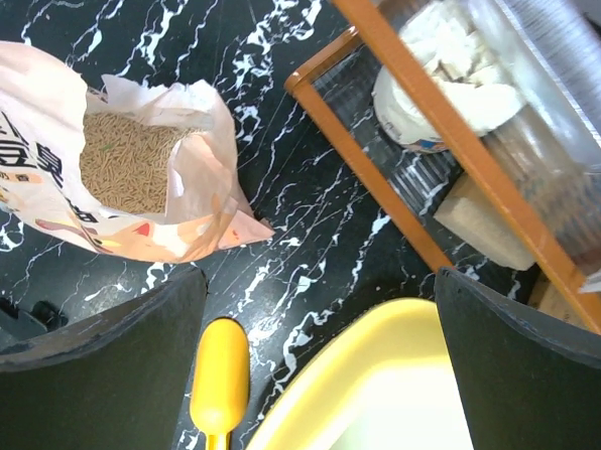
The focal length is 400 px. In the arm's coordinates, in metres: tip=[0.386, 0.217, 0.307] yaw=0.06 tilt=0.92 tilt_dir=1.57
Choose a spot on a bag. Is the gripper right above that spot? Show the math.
Bag: pixel (179, 176)
Spot straight below the gripper: (307, 256)
Offset right in the image ≈ -0.077 m
Offset up in the image ≈ 0.053 m
Image right, in the arm's axes = (cos(yaw), sin(yaw)) = (cos(0.06), sin(0.06)) = (0.998, 0.060)
Image up, in the arm's axes = (-sin(yaw), cos(yaw)) = (-0.060, 0.998)
Move = offset right × image right + offset up × image up = -0.077 × (0.998, 0.060) + 0.053 × (-0.060, 0.998) = (-0.080, 0.048) m
Target = tip + move = (0.386, 0.217) + (-0.080, 0.048) = (0.306, 0.265) m
Length of the move = √((-0.080)² + 0.048²) = 0.093 m
Lined up (within 0.02 m)? 0.093 ≥ 0.02, so no
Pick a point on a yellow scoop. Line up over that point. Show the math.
Yellow scoop: pixel (220, 383)
Spot straight below the gripper: (307, 256)
Offset right in the image ≈ -0.091 m
Offset up in the image ≈ -0.129 m
Image right, in the arm's axes = (cos(yaw), sin(yaw)) = (cos(0.06), sin(0.06)) = (0.998, 0.060)
Image up, in the arm's axes = (-sin(yaw), cos(yaw)) = (-0.060, 0.998)
Move = offset right × image right + offset up × image up = -0.091 × (0.998, 0.060) + (-0.129) × (-0.060, 0.998) = (-0.083, -0.134) m
Target = tip + move = (0.386, 0.217) + (-0.083, -0.134) = (0.303, 0.083) m
Length of the move = √((-0.083)² + (-0.134)²) = 0.158 m
Lined up already (within 0.02 m)? 0.158 ≥ 0.02, so no
